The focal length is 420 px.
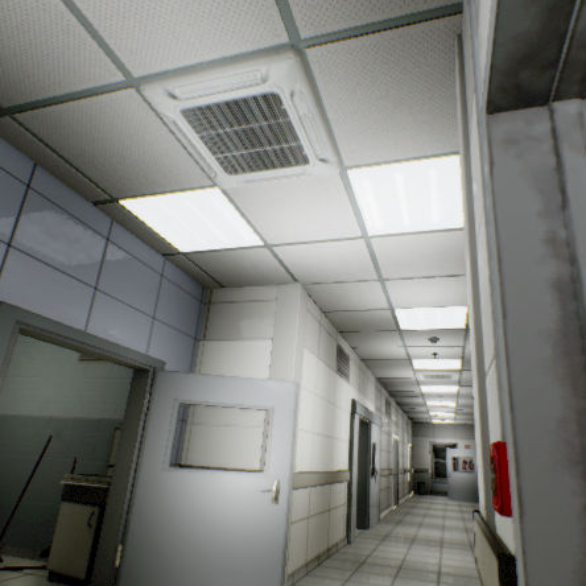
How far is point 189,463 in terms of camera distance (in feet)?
15.6

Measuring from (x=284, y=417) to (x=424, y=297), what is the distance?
7.58 feet

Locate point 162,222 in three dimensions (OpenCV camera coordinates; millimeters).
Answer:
(-1198, -644, 4048)

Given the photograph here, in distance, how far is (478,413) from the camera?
1453 millimetres

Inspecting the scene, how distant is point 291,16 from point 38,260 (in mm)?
2522

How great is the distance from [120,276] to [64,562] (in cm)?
283

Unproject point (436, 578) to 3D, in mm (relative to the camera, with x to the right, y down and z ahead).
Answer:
(1758, 3506, 4900)

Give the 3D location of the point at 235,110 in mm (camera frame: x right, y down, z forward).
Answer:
(-334, -1081, 2602)

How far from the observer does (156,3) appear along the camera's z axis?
2.11 m

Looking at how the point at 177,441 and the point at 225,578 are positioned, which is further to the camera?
the point at 177,441

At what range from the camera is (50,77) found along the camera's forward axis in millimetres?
2596

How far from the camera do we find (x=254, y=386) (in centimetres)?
440

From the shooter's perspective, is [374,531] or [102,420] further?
[374,531]

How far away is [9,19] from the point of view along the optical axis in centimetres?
228

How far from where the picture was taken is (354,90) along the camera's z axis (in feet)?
8.02

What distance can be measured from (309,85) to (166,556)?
13.1 feet

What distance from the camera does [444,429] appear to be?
20142 mm

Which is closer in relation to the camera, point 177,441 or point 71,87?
point 71,87

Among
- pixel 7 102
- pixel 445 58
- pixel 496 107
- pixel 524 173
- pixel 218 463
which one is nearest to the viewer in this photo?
pixel 524 173

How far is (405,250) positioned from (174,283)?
8.54ft

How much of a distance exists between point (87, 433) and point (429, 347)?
17.9ft

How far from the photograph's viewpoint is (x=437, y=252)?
4.11 m

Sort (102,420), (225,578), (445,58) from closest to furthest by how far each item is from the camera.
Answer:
(445,58), (225,578), (102,420)
